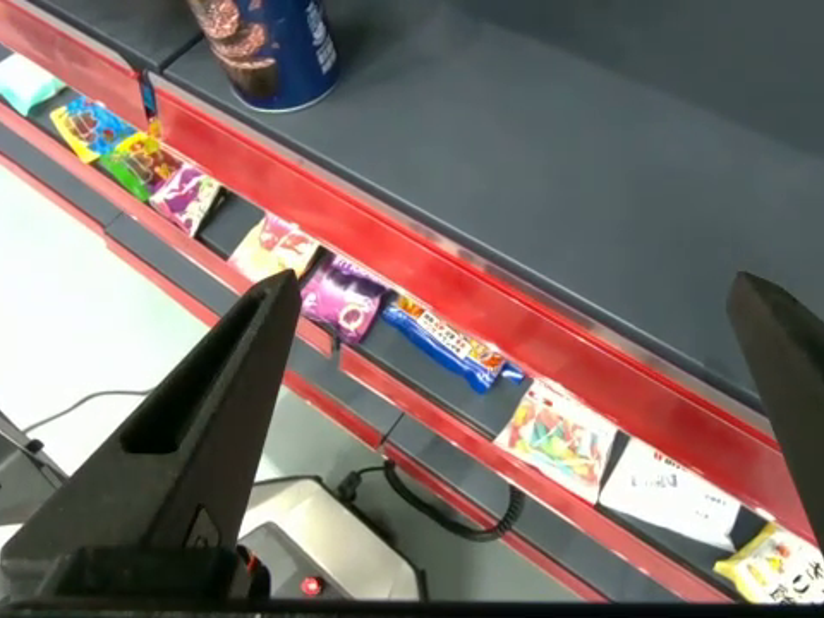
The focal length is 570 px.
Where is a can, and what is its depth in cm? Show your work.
Position in the image: (270, 40)
Endpoints: (215, 55), (337, 55)
Apparent span = 337 - 215 = 122 px
Physical span ≈ 6.2 cm
Depth = focal length × physical span / apparent span = 570 × 6.2 / 122 = 29.0 cm
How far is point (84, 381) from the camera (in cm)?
125.5
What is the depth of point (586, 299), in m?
0.256
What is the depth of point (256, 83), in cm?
29.7
